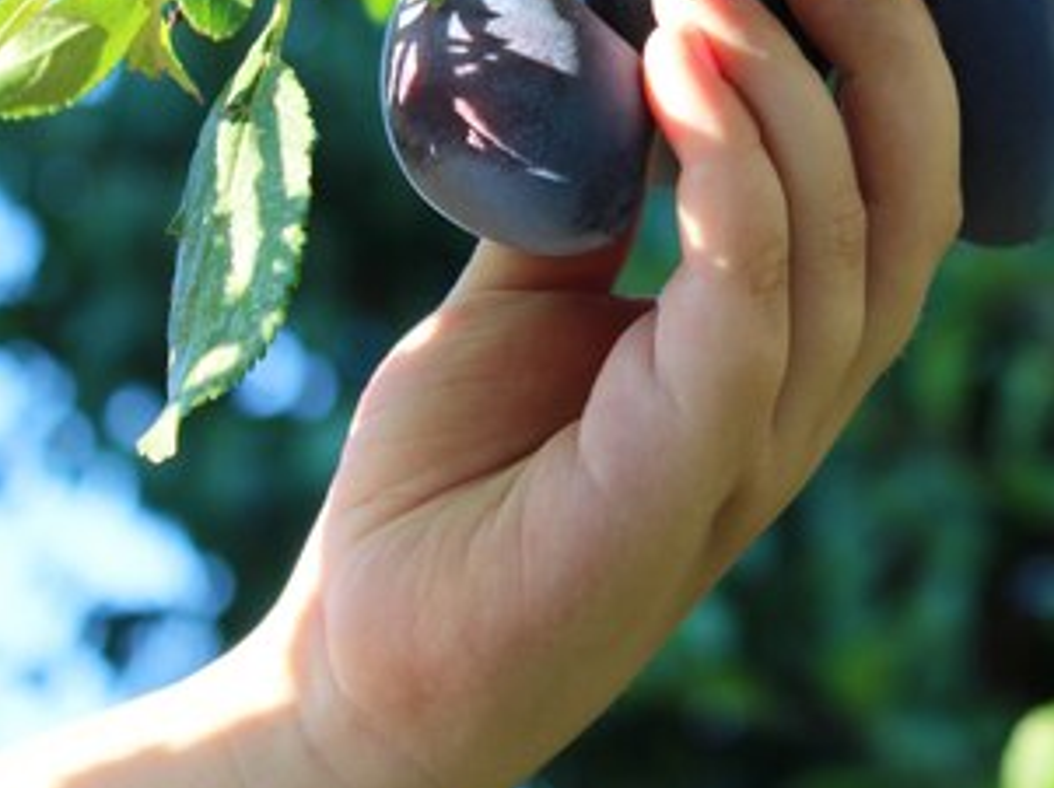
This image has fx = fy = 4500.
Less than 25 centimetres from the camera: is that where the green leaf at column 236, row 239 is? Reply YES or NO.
NO

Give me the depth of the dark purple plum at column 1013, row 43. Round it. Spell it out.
fifty-three centimetres

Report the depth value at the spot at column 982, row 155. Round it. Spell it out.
fifty-three centimetres

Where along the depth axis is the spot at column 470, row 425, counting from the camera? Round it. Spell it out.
fifty-seven centimetres

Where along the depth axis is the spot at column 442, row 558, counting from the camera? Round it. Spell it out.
fifty-five centimetres

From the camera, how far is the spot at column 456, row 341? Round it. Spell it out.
fifty-seven centimetres

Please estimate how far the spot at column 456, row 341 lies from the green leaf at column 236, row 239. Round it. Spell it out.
ten centimetres

